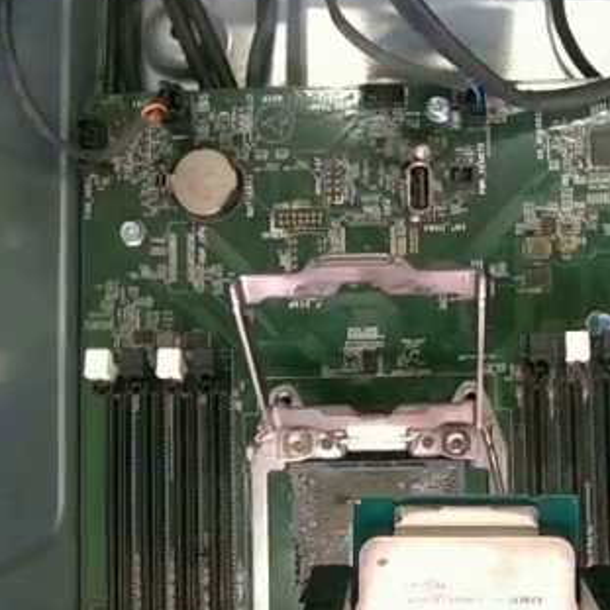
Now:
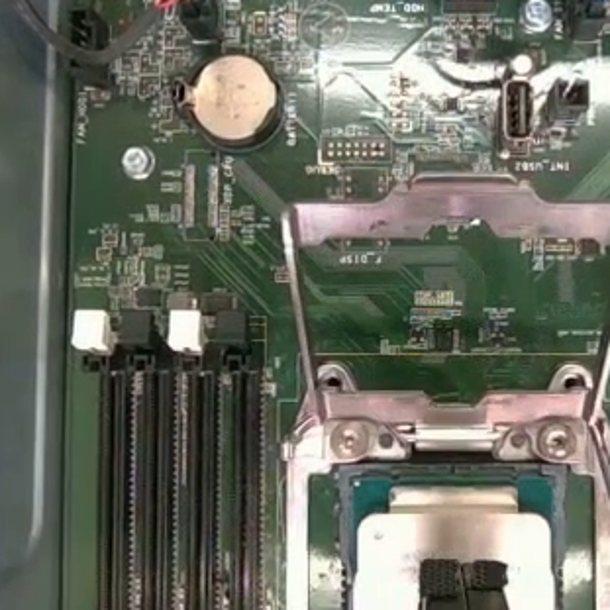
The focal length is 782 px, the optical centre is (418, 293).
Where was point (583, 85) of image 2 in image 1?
[470, 167]
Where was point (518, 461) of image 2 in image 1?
[428, 458]
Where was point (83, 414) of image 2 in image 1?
[94, 428]
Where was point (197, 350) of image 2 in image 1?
[178, 378]
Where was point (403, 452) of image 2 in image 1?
[339, 452]
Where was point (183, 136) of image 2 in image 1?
[166, 211]
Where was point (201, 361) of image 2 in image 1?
[182, 386]
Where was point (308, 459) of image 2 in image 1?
[267, 459]
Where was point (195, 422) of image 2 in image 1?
[179, 433]
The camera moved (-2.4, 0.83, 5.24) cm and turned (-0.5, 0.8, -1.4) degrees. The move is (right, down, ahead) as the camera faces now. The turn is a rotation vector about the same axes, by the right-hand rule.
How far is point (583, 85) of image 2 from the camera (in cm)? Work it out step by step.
Same point in image 1: (470, 167)
Lens distortion: small
Without the rotation = (470, 167) rotated by (0.5, -0.8, 1.4) degrees = (462, 161)
Disparity in x = 462 - 583 = -121 px
Pixels from centre = 462 - 418 = 44 px
Depth = (focal length * move right - pixels from centre * move ahead) / disparity = (782 * (-2.4) - 44 * 5.24) / (-121) = (-1876.8 - 230.56) / (-121) = -2107.36 / (-121) = 17.4 cm
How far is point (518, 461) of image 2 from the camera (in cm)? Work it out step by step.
Same point in image 1: (428, 458)
Lens distortion: small
Without the rotation = (428, 458) rotated by (0.5, -0.8, 1.4) degrees = (413, 451)
Disparity in x = 413 - 518 = -105 px
Pixels from centre = 413 - 418 = -5 px
Depth = (focal length * move right - pixels from centre * move ahead) / disparity = (782 * (-2.4) - (-5) * 5.24) / (-105) = (-1876.8 - (-26.2)) / (-105) = -1850.6 / (-105) = 17.6 cm
